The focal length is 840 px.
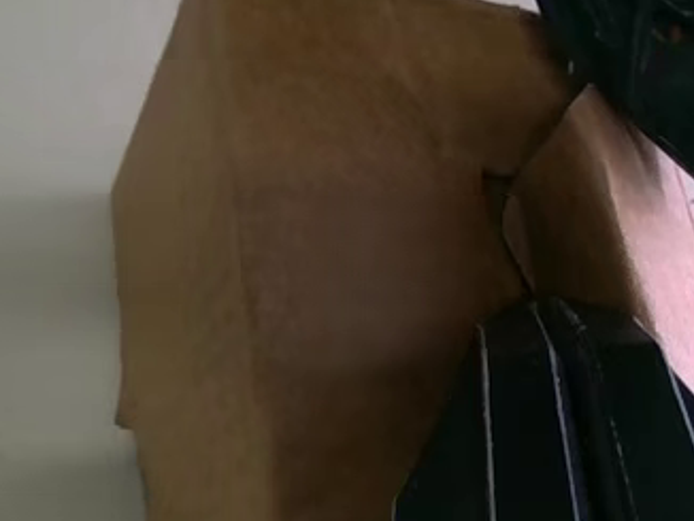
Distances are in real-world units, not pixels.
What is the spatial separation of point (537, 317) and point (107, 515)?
0.070 meters

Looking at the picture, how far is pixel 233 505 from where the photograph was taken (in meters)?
0.089

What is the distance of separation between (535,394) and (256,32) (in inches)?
2.07

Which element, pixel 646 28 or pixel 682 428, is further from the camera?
pixel 646 28

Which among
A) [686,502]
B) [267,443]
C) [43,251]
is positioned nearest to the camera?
[686,502]

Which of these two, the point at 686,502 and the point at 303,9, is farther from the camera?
the point at 303,9

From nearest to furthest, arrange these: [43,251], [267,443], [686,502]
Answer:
[686,502]
[267,443]
[43,251]

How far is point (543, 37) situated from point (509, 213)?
0.095 ft

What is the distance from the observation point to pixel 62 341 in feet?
0.425

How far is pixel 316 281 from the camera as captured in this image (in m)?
0.091

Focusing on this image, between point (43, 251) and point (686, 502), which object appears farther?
point (43, 251)

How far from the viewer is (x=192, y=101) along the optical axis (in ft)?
0.338

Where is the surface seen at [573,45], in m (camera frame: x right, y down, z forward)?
(0.031, -0.029, 0.112)

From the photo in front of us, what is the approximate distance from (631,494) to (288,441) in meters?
0.035

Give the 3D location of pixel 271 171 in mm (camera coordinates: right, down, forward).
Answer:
(-8, -10, 94)

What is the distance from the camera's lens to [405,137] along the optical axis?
103 millimetres

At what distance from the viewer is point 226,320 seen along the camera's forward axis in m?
0.092

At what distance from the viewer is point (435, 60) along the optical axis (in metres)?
0.108

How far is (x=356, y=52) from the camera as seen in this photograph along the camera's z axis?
10.4cm

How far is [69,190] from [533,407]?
92 millimetres

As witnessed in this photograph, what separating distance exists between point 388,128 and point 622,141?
0.107ft

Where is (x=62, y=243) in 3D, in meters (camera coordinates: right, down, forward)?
(-0.043, -0.002, 0.135)

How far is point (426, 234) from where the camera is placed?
100 mm
